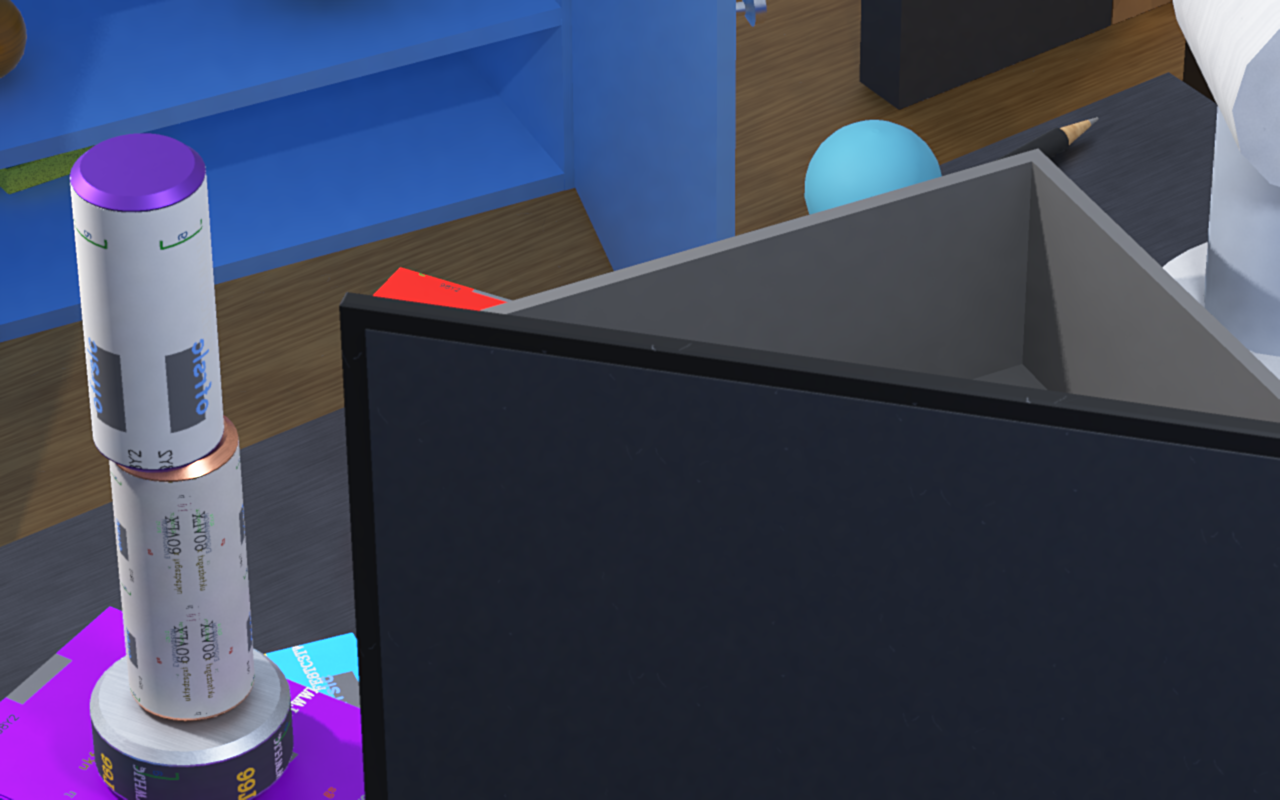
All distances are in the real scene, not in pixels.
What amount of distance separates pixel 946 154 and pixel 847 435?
2.539m

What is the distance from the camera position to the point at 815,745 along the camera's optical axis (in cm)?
169.2

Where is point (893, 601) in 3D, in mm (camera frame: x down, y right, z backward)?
(68, 85, -1647)

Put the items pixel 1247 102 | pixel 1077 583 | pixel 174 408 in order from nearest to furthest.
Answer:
pixel 1077 583 → pixel 174 408 → pixel 1247 102

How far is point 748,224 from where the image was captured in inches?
159.47

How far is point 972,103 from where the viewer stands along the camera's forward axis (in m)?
4.198

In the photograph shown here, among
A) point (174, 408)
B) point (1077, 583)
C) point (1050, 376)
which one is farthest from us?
point (1050, 376)

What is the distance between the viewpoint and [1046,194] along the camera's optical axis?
2300 millimetres

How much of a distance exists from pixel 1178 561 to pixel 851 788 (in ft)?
0.526

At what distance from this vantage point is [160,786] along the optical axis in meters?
2.059

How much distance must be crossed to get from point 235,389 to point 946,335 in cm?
159.7

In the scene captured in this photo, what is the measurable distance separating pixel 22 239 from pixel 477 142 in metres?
0.394

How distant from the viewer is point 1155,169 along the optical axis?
2516 mm

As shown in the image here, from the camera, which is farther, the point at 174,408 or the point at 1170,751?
the point at 174,408

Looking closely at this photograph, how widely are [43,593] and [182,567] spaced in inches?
9.50

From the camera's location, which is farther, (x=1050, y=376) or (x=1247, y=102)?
(x=1050, y=376)

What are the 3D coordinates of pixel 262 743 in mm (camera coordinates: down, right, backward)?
(144, -158, -2063)

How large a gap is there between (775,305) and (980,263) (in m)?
0.110

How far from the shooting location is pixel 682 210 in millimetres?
3711

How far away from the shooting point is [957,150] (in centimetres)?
413.8

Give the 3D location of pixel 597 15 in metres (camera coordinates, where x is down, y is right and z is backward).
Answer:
(-0.305, -0.034, -3.898)

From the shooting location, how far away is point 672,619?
5.496 feet
